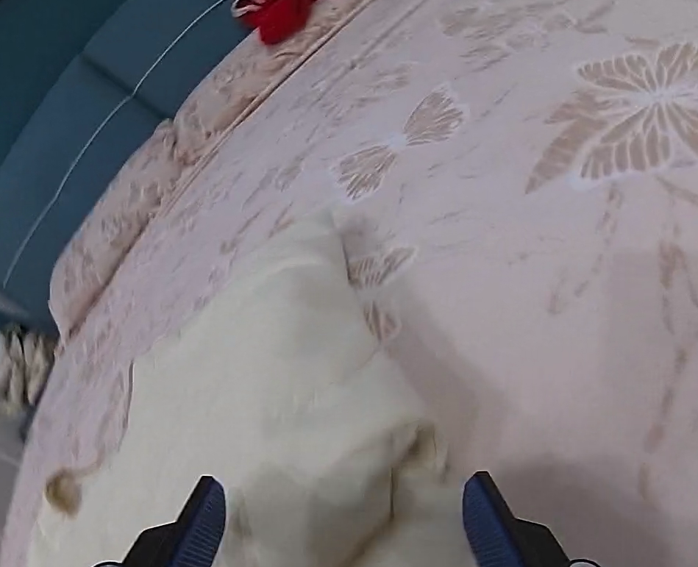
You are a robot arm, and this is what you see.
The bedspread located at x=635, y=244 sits 14 cm from the camera.
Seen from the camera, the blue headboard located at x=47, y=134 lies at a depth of 134 cm.
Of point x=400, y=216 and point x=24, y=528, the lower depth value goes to point x=400, y=216.
